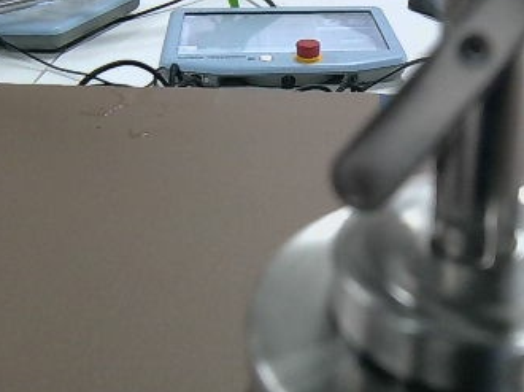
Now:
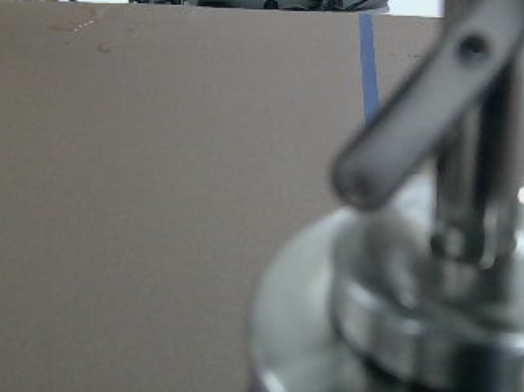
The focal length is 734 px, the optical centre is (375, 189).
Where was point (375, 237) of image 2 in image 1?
moved
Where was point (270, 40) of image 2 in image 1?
[295, 122]
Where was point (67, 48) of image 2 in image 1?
[99, 133]
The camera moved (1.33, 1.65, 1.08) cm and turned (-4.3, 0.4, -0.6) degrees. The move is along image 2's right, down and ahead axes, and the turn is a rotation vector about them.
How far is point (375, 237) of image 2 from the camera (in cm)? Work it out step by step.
Same point in image 1: it moved, so can't triangulate
Depth ≈ 15.9 cm
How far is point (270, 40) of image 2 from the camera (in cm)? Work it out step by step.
Same point in image 1: (295, 122)
Lens distortion: small
Corrected for the turn = (295, 122) rotated by (4.3, -0.4, 0.6) degrees = (290, 65)
Disparity in y = 65 − 40 = 25 px
Pixels from centre = 65 − 189 = -124 px
Depth = (focal length × move down − pixels from centre × move ahead) / disparity = (734 × 1.65 − (-124) × 1.08) / 25 = (1211.1 − (-133.92)) / 25 = 1345.02 / 25 = 53.8 cm
